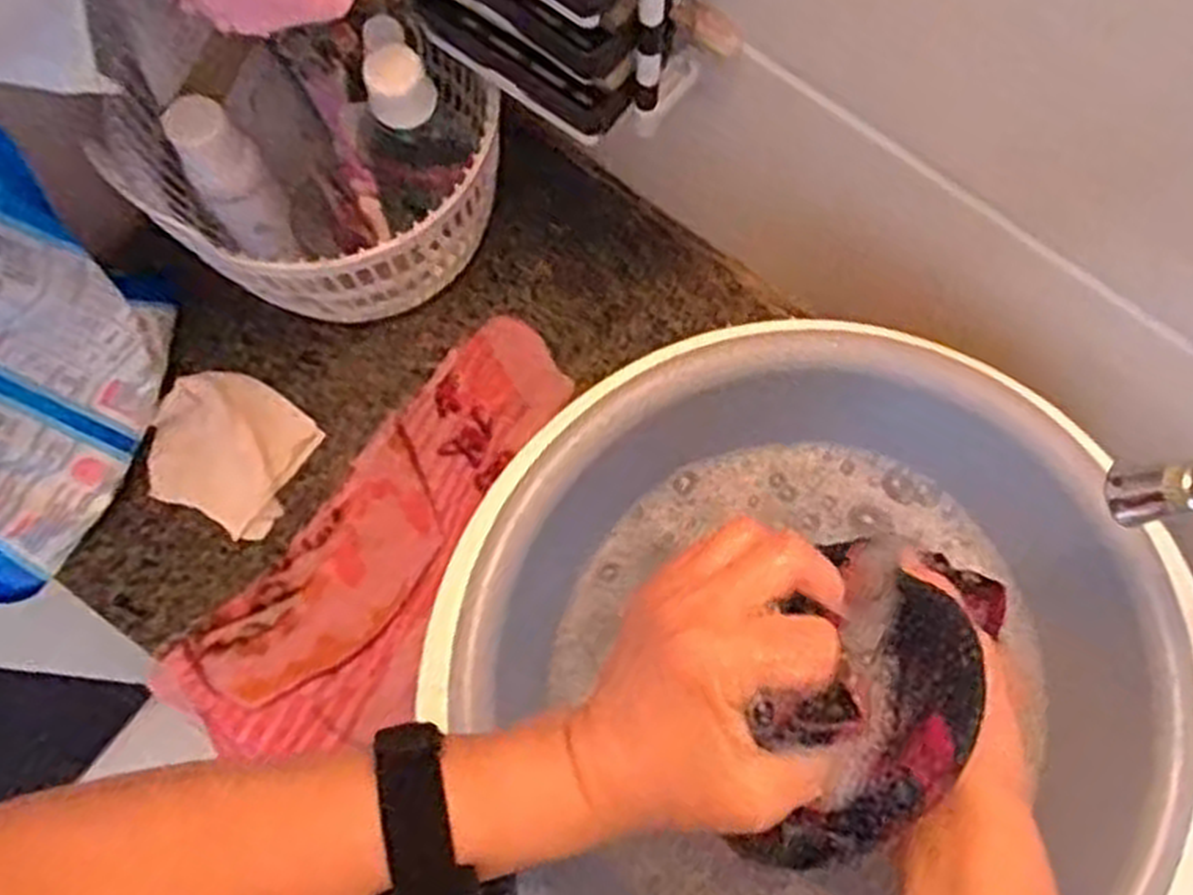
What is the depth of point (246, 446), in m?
0.661
